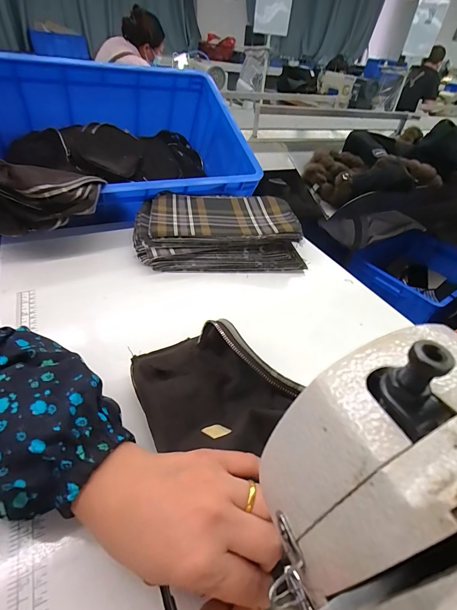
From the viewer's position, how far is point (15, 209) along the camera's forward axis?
43.5 cm

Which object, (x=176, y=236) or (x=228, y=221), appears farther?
(x=228, y=221)

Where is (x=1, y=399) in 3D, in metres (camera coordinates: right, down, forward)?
(-0.166, 0.069, 0.220)

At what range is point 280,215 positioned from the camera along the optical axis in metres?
0.557

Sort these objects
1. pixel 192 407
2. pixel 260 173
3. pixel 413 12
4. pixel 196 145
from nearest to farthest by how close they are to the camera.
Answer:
pixel 192 407, pixel 260 173, pixel 196 145, pixel 413 12

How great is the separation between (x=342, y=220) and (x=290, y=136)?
0.378 m

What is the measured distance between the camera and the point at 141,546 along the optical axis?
17.9 cm

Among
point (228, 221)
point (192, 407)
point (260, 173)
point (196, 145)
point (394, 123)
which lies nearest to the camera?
point (192, 407)

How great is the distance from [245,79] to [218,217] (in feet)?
5.797

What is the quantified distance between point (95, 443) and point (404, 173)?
3.262 ft

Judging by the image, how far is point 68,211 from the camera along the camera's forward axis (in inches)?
18.12

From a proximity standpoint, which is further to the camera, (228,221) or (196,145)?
(196,145)

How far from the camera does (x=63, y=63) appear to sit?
613mm

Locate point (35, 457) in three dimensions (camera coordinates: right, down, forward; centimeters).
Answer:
(-12.8, 10.1, 20.0)

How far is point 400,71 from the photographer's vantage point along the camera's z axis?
2.155 metres

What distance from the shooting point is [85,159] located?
25.16 inches

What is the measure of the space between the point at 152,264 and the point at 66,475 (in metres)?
0.336

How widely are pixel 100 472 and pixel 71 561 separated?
0.256ft

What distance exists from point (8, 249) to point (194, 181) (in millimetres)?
346

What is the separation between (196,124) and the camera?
0.842 m

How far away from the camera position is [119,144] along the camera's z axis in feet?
2.325

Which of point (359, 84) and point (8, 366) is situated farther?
point (359, 84)

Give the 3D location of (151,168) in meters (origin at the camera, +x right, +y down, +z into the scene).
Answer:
(-0.186, -0.329, 0.727)
